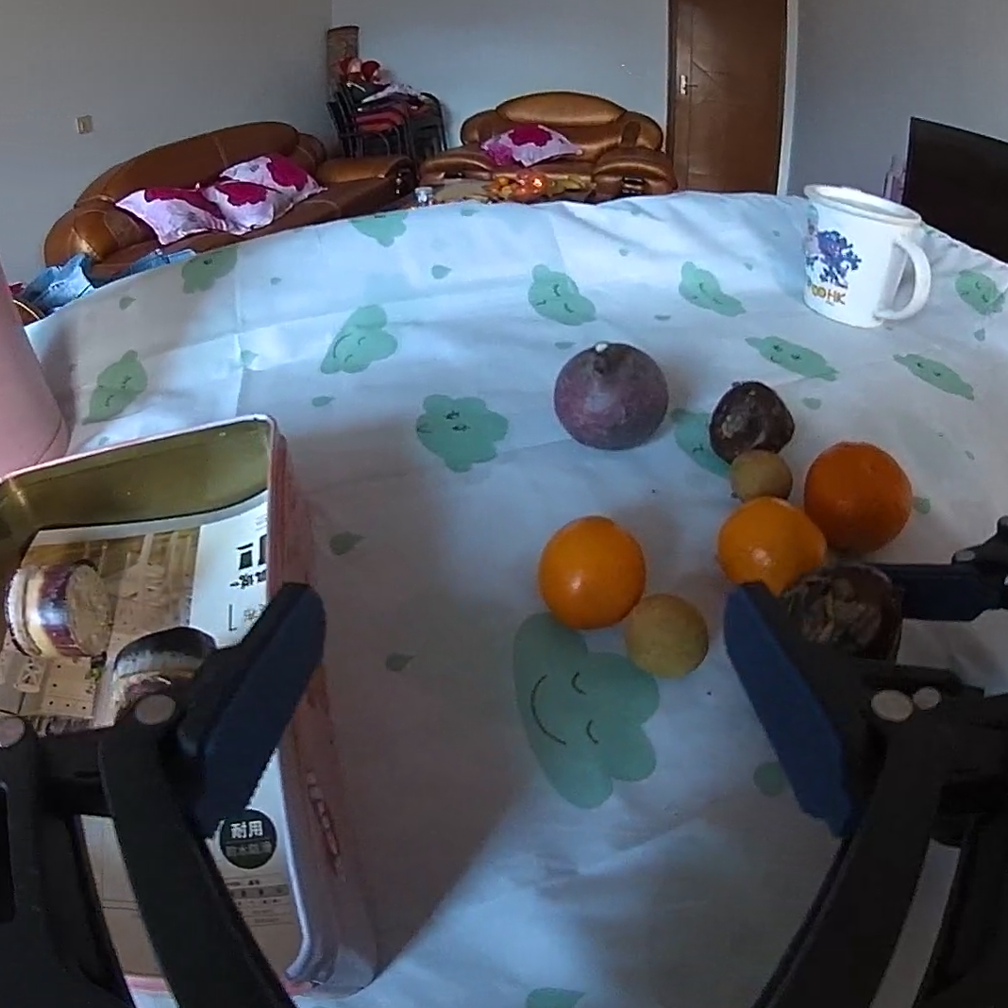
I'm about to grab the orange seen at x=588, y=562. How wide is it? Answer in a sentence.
Side to side, the width of the orange seen at x=588, y=562 is about 1.3 in.
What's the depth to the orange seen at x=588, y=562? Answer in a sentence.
The estimated depth of the orange seen at x=588, y=562 from the camera is 6.9 in.
